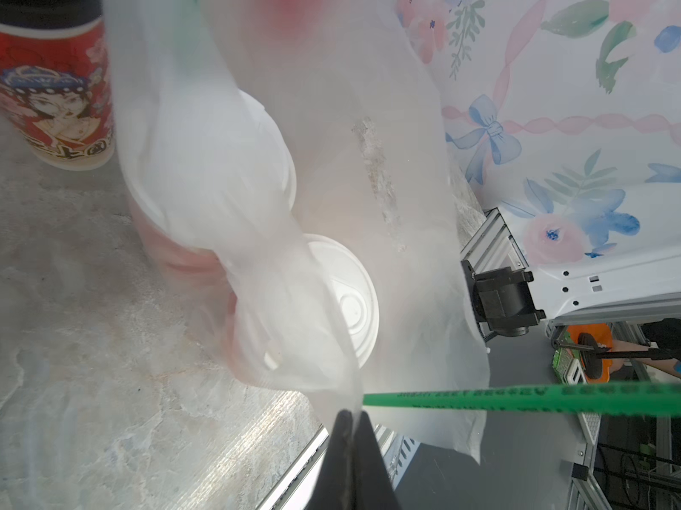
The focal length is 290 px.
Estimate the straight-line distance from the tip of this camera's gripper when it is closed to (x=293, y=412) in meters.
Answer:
0.26

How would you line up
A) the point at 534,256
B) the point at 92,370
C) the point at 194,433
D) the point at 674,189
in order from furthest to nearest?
the point at 534,256
the point at 674,189
the point at 194,433
the point at 92,370

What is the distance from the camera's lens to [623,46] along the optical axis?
416 millimetres

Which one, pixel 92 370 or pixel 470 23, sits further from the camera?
pixel 470 23

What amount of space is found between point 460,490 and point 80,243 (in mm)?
545

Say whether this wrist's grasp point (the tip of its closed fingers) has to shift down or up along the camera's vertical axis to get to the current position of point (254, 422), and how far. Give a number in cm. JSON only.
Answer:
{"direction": "down", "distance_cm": 11.0}

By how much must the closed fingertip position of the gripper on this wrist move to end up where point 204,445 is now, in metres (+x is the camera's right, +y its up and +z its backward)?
(-0.132, -0.115, -0.179)

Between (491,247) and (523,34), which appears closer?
(523,34)

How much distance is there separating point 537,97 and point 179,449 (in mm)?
720

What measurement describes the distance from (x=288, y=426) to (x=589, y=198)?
64.9 cm

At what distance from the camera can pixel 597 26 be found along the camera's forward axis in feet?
1.40

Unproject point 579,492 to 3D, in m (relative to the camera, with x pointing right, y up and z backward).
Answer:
(0.510, -0.474, -0.569)

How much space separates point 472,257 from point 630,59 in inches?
14.53

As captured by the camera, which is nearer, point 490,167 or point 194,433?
point 194,433

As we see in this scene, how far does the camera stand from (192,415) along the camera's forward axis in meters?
0.27

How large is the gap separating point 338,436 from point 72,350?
273 mm

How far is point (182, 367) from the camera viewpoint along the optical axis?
278 mm

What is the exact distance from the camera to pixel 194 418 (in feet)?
0.90

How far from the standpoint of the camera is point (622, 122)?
45.3 cm

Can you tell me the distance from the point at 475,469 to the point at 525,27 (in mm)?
698

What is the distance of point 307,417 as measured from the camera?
32.6 centimetres

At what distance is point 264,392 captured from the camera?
0.31 meters

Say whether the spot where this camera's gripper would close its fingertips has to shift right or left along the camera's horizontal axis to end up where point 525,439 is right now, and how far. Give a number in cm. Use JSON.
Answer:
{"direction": "right", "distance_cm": 34.4}

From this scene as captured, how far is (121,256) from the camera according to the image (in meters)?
0.28

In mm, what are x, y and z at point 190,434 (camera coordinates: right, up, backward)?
(-137, -155, -270)

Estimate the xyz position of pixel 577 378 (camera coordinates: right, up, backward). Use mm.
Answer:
(575, -279, -652)

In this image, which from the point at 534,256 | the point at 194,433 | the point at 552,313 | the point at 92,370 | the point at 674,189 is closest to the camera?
the point at 92,370
